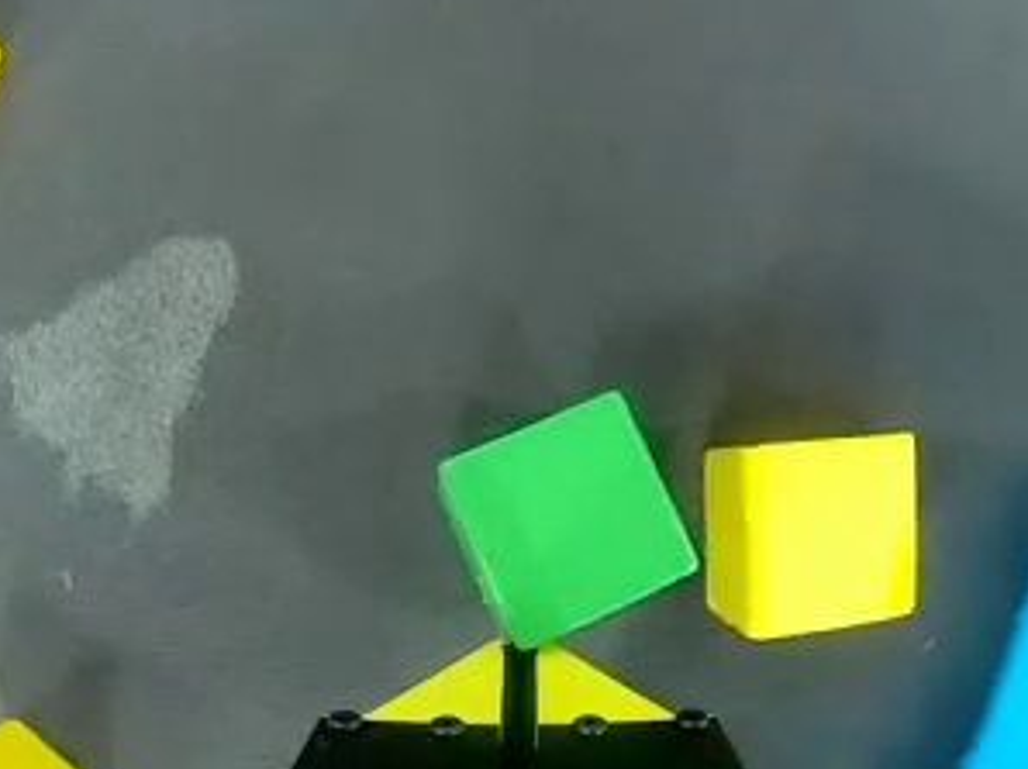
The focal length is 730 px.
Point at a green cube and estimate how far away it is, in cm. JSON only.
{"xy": [567, 522], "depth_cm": 10.1}
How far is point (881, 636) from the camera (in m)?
0.130
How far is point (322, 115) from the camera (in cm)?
13.8
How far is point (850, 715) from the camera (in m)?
0.128
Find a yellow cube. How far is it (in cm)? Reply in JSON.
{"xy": [812, 515], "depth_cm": 10.3}
